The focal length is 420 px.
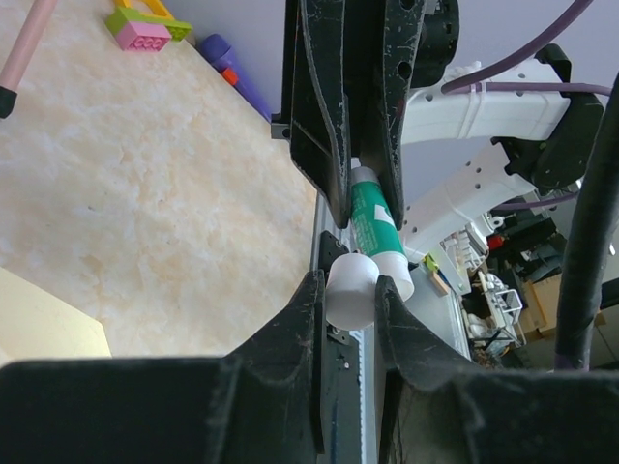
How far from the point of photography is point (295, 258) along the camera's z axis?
0.64m

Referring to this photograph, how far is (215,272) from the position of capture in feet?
1.65

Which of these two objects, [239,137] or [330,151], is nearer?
[330,151]

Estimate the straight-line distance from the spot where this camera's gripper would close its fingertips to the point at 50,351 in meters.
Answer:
0.28

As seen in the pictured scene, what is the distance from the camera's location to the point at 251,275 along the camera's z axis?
548 mm

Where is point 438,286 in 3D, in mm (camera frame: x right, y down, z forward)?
(337, 142, 1062)

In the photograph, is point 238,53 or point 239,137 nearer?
point 239,137

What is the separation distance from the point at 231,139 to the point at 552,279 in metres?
4.27

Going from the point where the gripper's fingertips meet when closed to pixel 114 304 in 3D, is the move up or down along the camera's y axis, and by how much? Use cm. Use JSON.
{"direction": "down", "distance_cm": 4.6}

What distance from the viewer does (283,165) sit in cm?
73.7

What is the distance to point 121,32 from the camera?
54.1cm

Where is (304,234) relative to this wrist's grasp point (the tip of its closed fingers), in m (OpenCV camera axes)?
(-0.022, -0.015, 0.543)

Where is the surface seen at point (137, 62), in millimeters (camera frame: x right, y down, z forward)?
(-220, -219, 560)

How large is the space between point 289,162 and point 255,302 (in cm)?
30.9

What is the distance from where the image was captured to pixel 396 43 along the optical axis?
0.21 m

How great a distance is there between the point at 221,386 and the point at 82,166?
0.45m

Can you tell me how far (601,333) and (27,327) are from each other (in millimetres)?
4958

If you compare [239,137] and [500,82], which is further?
[239,137]

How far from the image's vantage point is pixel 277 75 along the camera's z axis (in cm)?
76.9

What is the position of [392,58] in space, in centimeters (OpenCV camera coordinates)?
(4.2, -8.7, 20.7)

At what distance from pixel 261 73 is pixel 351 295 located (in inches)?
27.96

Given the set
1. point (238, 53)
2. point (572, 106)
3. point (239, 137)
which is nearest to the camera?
point (572, 106)

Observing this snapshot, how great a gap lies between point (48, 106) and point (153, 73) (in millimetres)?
176

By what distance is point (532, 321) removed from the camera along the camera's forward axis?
12.970 feet

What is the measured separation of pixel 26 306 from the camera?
1.088 feet

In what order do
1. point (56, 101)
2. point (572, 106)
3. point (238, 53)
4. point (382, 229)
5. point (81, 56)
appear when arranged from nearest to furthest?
point (382, 229) → point (572, 106) → point (56, 101) → point (81, 56) → point (238, 53)

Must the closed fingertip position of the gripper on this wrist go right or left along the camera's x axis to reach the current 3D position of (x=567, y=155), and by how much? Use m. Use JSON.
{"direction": "right", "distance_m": 0.242}
